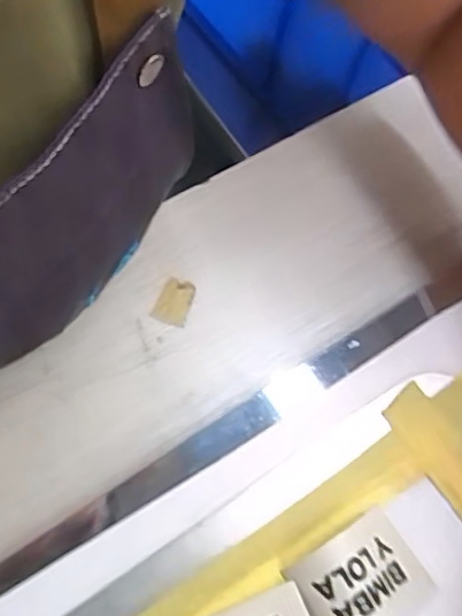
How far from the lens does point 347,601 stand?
271mm

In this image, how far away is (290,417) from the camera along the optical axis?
31.5 cm

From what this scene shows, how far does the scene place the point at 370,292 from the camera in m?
0.357

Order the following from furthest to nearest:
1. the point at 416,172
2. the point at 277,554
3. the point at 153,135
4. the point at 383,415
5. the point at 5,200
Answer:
1. the point at 416,172
2. the point at 383,415
3. the point at 277,554
4. the point at 153,135
5. the point at 5,200

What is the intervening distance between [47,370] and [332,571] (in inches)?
5.96

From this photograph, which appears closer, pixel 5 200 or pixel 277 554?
pixel 5 200

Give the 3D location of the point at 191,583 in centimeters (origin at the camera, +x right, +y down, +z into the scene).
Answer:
(-1.6, 10.9, 27.3)

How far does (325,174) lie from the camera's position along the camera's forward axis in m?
0.396

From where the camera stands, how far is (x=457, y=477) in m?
0.309

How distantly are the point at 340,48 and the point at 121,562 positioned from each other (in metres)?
0.486

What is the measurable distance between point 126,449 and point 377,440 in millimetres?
113

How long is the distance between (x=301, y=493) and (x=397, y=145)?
0.715 feet

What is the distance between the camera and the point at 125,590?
26.9cm

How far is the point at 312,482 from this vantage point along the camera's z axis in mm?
300

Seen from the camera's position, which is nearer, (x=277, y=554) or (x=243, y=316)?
(x=277, y=554)

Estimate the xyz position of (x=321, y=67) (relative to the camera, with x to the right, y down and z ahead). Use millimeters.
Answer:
(81, -219, 628)

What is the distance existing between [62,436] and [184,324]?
0.079m

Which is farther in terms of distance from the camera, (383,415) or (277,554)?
(383,415)

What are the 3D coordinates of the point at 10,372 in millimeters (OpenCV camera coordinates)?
(-102, 30, 310)

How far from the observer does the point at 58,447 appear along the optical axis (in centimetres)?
30.6

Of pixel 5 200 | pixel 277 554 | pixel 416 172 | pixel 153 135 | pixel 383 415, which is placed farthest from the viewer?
pixel 416 172

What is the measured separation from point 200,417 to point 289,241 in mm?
112

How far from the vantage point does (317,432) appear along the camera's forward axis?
0.313 metres
